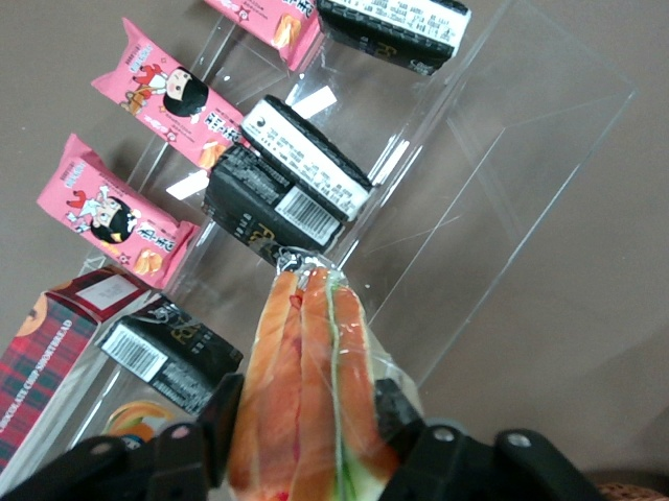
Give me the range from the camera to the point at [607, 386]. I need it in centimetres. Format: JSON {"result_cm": 37.8}
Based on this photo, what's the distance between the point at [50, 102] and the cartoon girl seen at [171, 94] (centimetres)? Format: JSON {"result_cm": 15.0}
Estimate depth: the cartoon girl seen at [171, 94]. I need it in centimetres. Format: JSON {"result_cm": 27.1}
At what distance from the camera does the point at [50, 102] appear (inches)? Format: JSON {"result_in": 13.4}
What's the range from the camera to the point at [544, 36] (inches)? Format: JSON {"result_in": 13.0}
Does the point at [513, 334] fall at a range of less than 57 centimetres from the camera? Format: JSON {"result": true}
